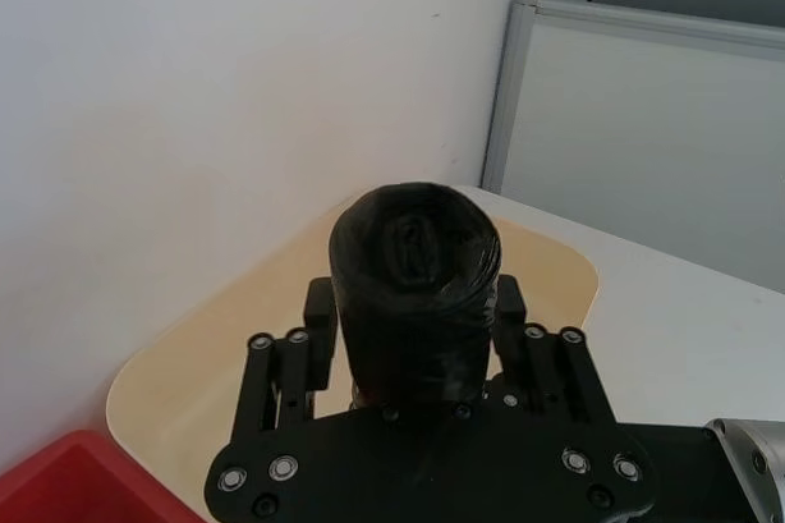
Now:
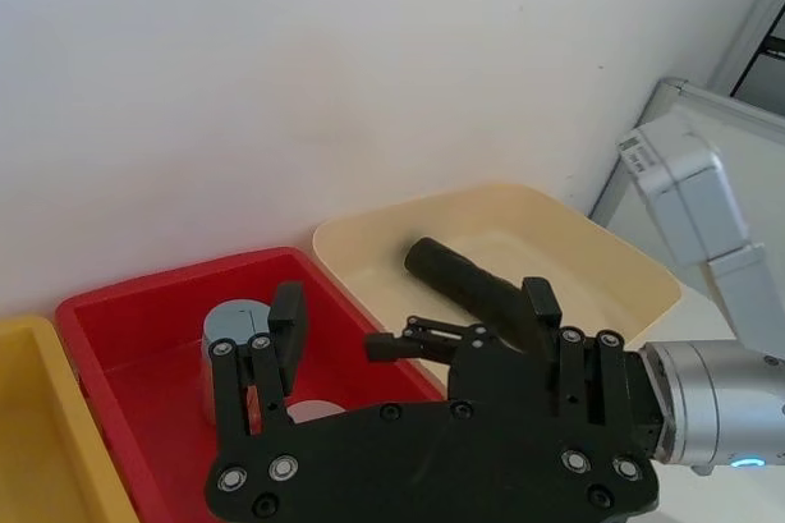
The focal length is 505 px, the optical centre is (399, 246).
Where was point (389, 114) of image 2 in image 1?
[154, 194]
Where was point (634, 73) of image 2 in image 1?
[479, 6]
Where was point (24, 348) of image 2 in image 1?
out of view
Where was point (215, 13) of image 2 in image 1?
out of view
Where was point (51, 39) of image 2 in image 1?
out of view
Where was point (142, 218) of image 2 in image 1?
out of view
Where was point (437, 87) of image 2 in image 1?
[215, 129]
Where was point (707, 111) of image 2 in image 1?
[571, 25]
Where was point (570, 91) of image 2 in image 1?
[409, 57]
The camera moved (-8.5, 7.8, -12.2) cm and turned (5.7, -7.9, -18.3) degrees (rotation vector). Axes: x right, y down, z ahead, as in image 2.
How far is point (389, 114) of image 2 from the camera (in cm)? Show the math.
Match in image 1: (154, 194)
Lens distortion: small
With the camera's turn undone = (154, 194) rotated by (-5.7, 7.9, 18.3) degrees = (255, 186)
Disparity in x = 255 - 389 = -134 px
Pixels from centre = 255 - 399 = -144 px
Depth = (focal length * move right - pixels from centre * move ahead) / disparity = (505 * (-8.5) - (-144) * (-12.2)) / (-134) = (-4292.5 - 1756.8) / (-134) = -6049.3 / (-134) = 45.1 cm
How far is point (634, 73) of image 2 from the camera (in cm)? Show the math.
Match in image 1: (479, 6)
Lens distortion: small
With the camera's turn undone = (479, 6) rotated by (-5.7, 7.9, 18.3) degrees = (611, 104)
Disparity in y = 104 - 73 = 31 px
Pixels from centre = 104 - 246 = -142 px
Depth = (focal length * move down - pixels from centre * move ahead) / disparity = (505 * 7.8 - (-142) * (-12.2)) / 31 = (3939 - 1732.4) / 31 = 2206.6 / 31 = 71.2 cm
